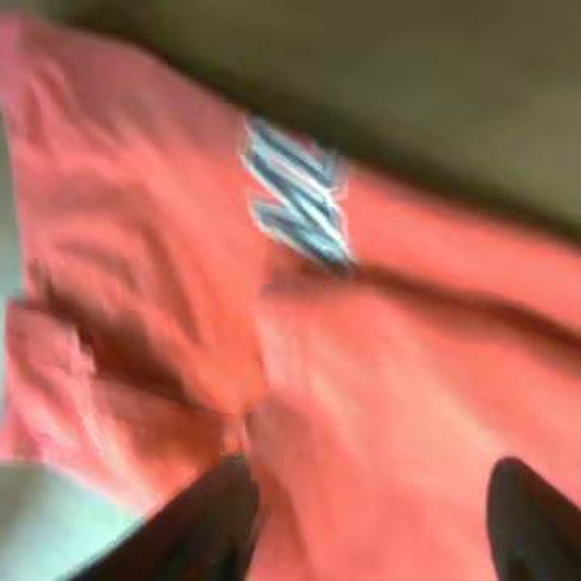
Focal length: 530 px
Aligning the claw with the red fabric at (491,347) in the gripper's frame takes 4 cm to the right and 2 cm down.
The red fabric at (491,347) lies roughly 9 cm from the fingertips.
